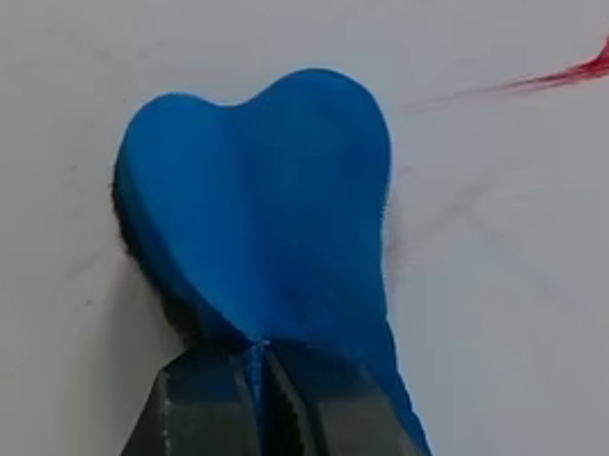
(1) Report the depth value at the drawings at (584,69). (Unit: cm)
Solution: 12.2
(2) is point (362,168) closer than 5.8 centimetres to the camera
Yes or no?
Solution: No
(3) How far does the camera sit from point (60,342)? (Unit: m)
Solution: 0.127
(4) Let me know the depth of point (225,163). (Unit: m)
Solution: 0.114
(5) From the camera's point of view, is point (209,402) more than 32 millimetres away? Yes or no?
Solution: Yes
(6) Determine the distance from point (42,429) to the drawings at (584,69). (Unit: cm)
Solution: 8.8
